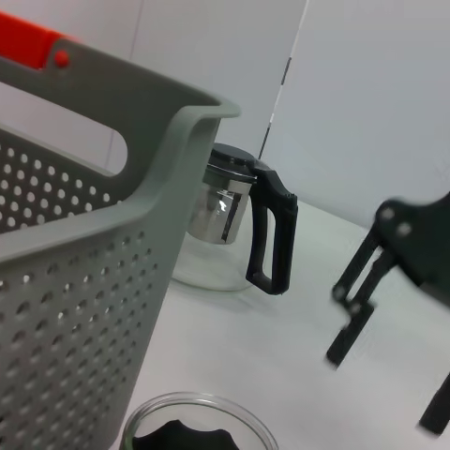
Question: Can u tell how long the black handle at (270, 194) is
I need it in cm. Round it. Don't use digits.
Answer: eleven centimetres

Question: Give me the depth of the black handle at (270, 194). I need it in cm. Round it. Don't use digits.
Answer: forty-eight centimetres

